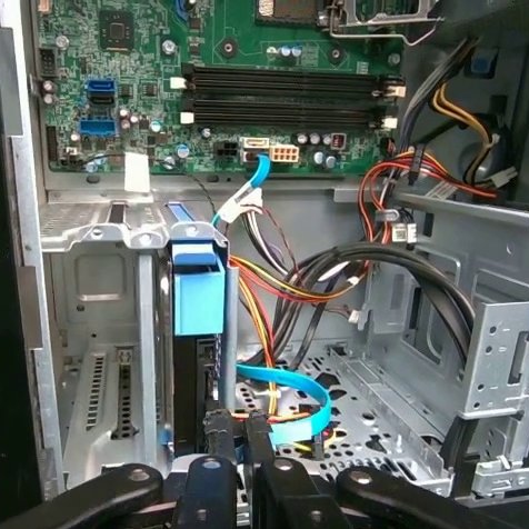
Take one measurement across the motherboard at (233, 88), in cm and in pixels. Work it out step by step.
Physical size ≈ 23.9 cm
Edges: (39, 88), (402, 88)
Apparent size = 402 - 39 = 363 px
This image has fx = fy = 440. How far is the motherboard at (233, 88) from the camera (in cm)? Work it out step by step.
Distance from the camera = focal length * physical size / apparent size = 440 * 23.9 / 363 = 29.0 cm
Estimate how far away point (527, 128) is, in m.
0.332
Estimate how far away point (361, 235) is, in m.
0.356
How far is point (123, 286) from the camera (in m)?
0.337
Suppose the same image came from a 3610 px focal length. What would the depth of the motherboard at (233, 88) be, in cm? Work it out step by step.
Distance from the camera = focal length * physical size / apparent size = 3610 * 23.9 / 363 = 237.7 cm
